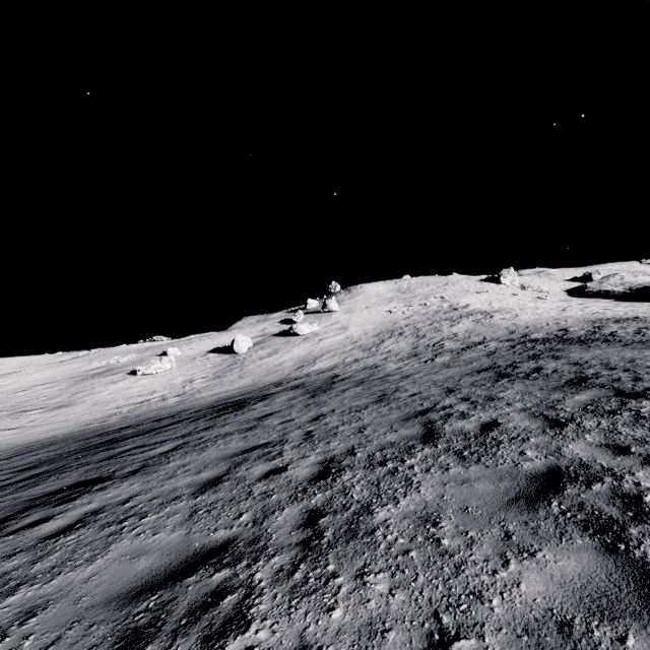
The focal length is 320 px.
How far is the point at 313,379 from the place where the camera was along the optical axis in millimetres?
20266

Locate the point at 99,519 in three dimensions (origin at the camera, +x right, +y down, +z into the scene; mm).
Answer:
(-3634, 3128, 5227)

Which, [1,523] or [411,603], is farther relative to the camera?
[1,523]

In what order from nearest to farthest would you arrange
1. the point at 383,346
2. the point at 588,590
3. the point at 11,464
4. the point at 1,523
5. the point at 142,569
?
the point at 588,590 < the point at 142,569 < the point at 1,523 < the point at 11,464 < the point at 383,346

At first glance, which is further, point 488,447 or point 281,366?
point 281,366

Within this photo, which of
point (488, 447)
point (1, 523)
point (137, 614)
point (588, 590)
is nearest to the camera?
point (588, 590)

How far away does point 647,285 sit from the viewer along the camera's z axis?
42.5 meters

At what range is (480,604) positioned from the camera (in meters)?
2.38

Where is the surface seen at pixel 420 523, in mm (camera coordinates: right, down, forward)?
(1034, 2139, 3502)

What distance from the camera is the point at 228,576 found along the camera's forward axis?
3.22 meters

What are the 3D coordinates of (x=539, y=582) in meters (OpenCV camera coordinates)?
(1.64, 1.96, 2.47)

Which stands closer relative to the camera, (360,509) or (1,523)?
(360,509)

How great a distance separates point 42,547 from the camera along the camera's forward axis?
181 inches

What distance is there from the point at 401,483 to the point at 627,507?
7.68 ft

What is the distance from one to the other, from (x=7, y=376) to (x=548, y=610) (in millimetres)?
57508

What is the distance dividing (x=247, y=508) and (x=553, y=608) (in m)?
3.65

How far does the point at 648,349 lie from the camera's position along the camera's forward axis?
10258mm

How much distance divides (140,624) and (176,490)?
331 centimetres

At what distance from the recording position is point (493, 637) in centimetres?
212

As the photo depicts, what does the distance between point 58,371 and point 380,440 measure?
4876cm

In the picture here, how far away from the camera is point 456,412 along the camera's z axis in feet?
24.2

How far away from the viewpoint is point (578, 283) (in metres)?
58.0

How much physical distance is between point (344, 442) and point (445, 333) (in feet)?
75.0
